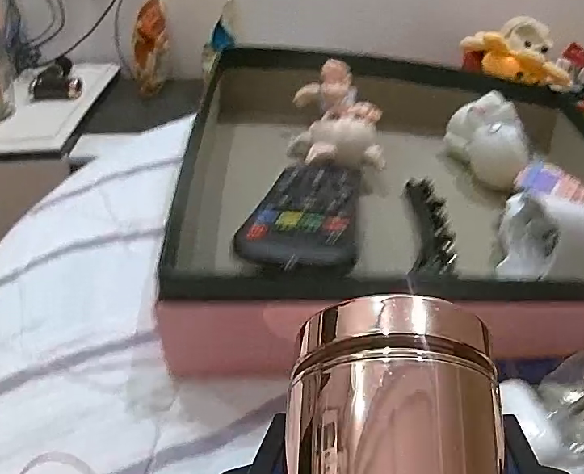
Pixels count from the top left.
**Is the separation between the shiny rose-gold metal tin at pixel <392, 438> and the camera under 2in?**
No.

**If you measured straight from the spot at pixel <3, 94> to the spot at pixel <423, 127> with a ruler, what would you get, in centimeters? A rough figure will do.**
~93cm

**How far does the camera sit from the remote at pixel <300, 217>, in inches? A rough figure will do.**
That's 8in.

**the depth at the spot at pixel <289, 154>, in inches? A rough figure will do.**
The camera is 13in from the spot at pixel <289, 154>.

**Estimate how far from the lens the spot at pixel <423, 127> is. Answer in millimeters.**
Roughly 381mm from the viewpoint.

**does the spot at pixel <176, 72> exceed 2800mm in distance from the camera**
No.

